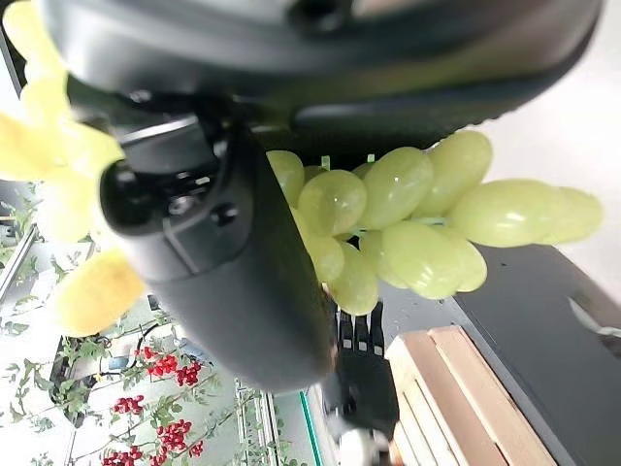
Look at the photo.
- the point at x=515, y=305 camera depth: 0.568 meters.
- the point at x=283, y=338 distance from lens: 0.072 meters.
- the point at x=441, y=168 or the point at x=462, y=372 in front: The point at x=441, y=168.
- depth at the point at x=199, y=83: 0.050 meters.
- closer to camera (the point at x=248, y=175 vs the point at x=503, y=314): The point at x=248, y=175.
